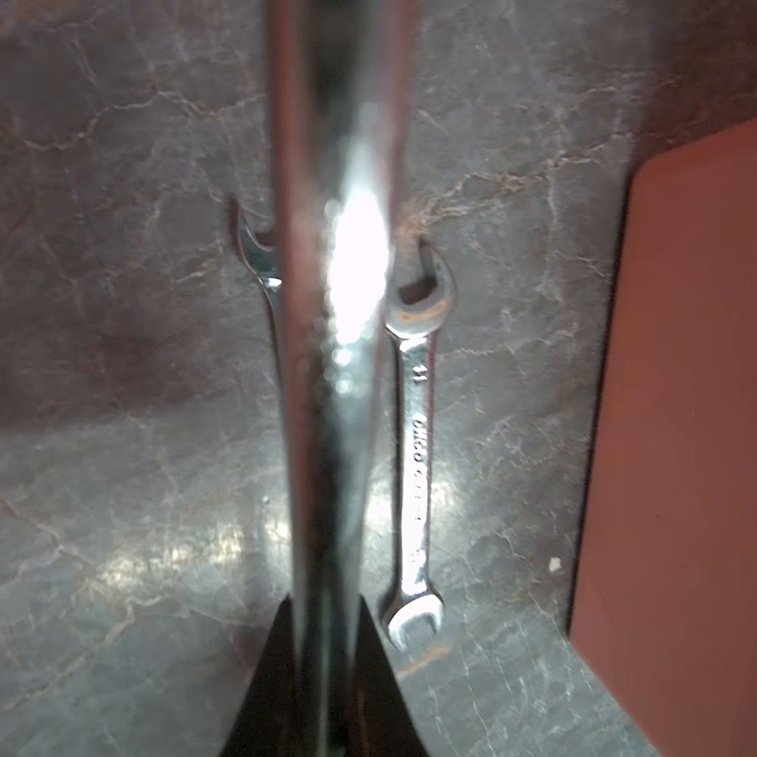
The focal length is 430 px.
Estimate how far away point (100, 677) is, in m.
0.146
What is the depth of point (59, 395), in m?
0.126
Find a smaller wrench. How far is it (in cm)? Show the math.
Location: (412, 322)
Edges: (408, 624), (424, 242)
Apparent span = sqrt((424 - 408)^2 + (624 - 242)^2) = 382 px
Physical span: about 14.3 cm
Depth = focal length * physical span / apparent span = 430 * 14.3 / 382 = 16.1 cm
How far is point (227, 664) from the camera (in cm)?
15.9
